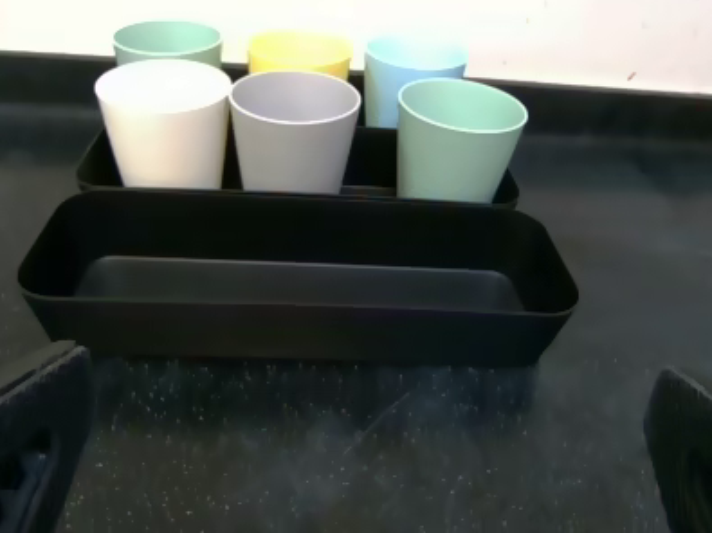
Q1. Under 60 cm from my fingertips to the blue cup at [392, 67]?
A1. yes

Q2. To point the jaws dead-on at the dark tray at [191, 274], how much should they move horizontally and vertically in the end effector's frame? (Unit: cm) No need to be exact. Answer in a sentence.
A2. Move 10 cm to the left and 11 cm down.

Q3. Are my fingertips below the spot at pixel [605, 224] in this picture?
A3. Yes.

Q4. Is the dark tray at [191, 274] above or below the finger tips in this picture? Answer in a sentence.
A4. In the picture, the dark tray at [191, 274] is above the finger tips.

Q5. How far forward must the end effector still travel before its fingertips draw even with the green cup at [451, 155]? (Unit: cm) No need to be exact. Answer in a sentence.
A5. It's 24 cm.

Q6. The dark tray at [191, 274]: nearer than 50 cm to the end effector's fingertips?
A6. yes

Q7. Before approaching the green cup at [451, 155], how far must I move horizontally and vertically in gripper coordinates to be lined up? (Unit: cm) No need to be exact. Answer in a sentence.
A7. Aligning the claw with the green cup at [451, 155] in the gripper frame takes 5 cm to the right and 5 cm down.

